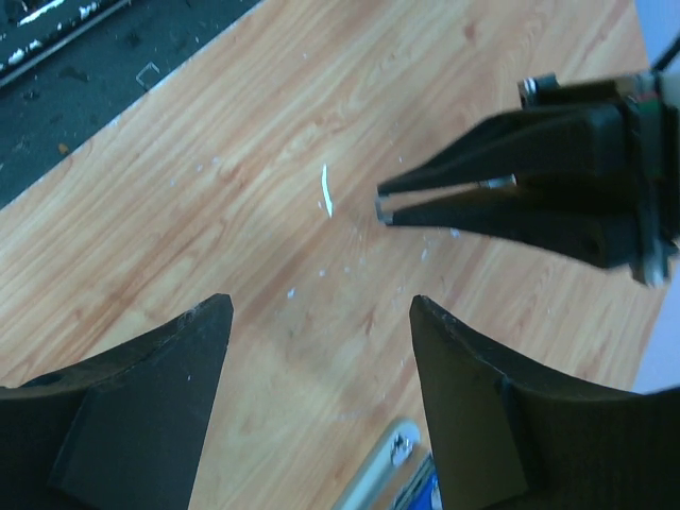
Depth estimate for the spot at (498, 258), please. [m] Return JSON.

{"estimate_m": 0.401}

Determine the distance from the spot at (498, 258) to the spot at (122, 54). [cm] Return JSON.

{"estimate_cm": 34.6}

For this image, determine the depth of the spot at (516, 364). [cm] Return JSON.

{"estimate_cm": 8.6}

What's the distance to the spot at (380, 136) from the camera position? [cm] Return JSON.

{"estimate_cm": 30.2}

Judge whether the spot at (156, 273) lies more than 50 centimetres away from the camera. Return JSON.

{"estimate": false}

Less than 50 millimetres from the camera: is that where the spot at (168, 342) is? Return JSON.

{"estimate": false}

